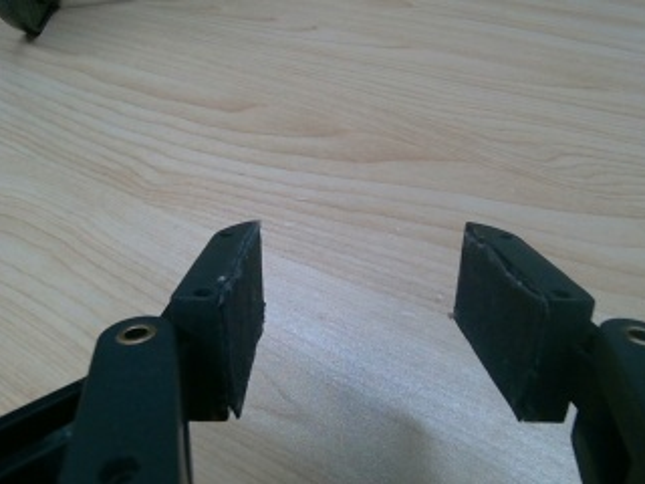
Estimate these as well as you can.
camera to the spot at [29, 333] distance pls
14.7 cm

Depth to the spot at [53, 384], please.
13.5 cm

Estimate the distance between the camera and the spot at [452, 204].
18.4 cm

Work out how far the spot at [412, 152] is from the camera's viewpoint.
20.6 cm

What is the distance between the camera and the spot at [381, 364]?
13.9 cm

